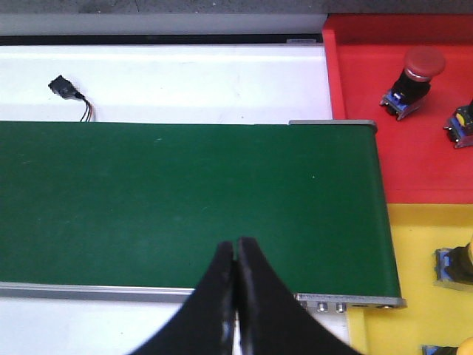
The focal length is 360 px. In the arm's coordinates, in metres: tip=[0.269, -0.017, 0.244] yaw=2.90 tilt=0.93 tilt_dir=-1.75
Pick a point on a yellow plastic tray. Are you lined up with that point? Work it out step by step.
Yellow plastic tray: at (437, 316)
Where the gripper would land if it went straight down: (262, 337)
Offset right in the image ≈ 0.146 m
Offset up in the image ≈ 0.018 m
Image right, in the arm's axes = (cos(yaw), sin(yaw)) = (cos(2.90), sin(2.90)) = (-0.971, 0.239)
Image up, in the arm's axes = (-sin(yaw), cos(yaw)) = (-0.239, -0.971)
Move = offset right * image right + offset up * image up = 0.146 * (-0.971, 0.239) + 0.018 * (-0.239, -0.971) = (-0.146, 0.017) m
Target = tip + move = (0.269, -0.017) + (-0.146, 0.017) = (0.123, 0.000) m
Distance to move = sqrt((-0.146)^2 + 0.017^2) = 0.147 m
Lined up (within 0.02 m)? 0.147 >= 0.02, so no
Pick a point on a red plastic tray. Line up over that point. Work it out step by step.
Red plastic tray: at (424, 170)
Where the gripper would land if it went straight down: (262, 337)
Offset right in the image ≈ 0.172 m
Offset up in the image ≈ 0.155 m
Image right, in the arm's axes = (cos(yaw), sin(yaw)) = (cos(2.90), sin(2.90)) = (-0.971, 0.239)
Image up, in the arm's axes = (-sin(yaw), cos(yaw)) = (-0.239, -0.971)
Move = offset right * image right + offset up * image up = 0.172 * (-0.971, 0.239) + 0.155 * (-0.239, -0.971) = (-0.204, -0.109) m
Target = tip + move = (0.269, -0.017) + (-0.204, -0.109) = (0.065, -0.126) m
Distance to move = sqrt((-0.204)^2 + (-0.109)^2) = 0.231 m
Lined up to begin with (within 0.02 m)? 0.231 >= 0.02, so no
